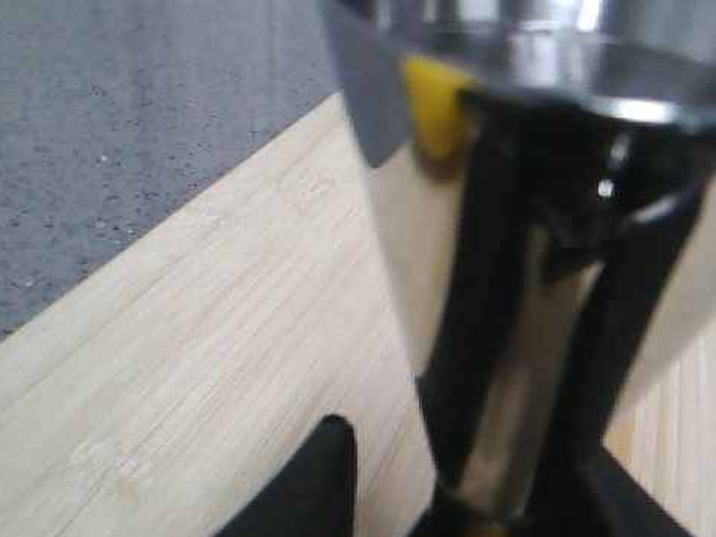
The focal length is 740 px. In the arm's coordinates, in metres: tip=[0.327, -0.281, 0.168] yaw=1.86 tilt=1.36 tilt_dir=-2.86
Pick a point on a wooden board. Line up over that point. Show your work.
Wooden board: pixel (145, 405)
Spot straight below the gripper: (450, 469)
Error right in the image: about -0.066 m
Error up in the image: about 0.045 m
Image right, in the arm's axes = (cos(yaw), sin(yaw)) = (cos(1.86), sin(1.86)) = (-0.285, 0.958)
Image up, in the arm's axes = (-sin(yaw), cos(yaw)) = (-0.958, -0.285)
Move = error right * image right + error up * image up = -0.066 * (-0.285, 0.958) + 0.045 * (-0.958, -0.285) = (-0.024, -0.076) m
New position = tip + move = (0.327, -0.281) + (-0.024, -0.076) = (0.303, -0.357) m
Length of the move = sqrt((-0.024)^2 + (-0.076)^2) = 0.080 m
Lined up to begin with (within 0.02 m)? 0.080 >= 0.02, so no
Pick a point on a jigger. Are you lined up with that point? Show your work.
Jigger: pixel (594, 130)
Spot straight below the gripper: (450, 469)
Error right in the image: about 0.002 m
Error up in the image: about -0.037 m (as if seen from straight overhead; perspective puts the point's pixel above the landing spot)
Image right, in the arm's axes = (cos(yaw), sin(yaw)) = (cos(1.86), sin(1.86)) = (-0.285, 0.958)
Image up, in the arm's axes = (-sin(yaw), cos(yaw)) = (-0.958, -0.285)
Move = error right * image right + error up * image up = 0.002 * (-0.285, 0.958) + (-0.037) * (-0.958, -0.285) = (0.035, 0.012) m
New position = tip + move = (0.327, -0.281) + (0.035, 0.012) = (0.362, -0.269) m
Length of the move = sqrt(0.035^2 + 0.012^2) = 0.037 m
Lined up (within 0.02 m)? 0.037 >= 0.02, so no
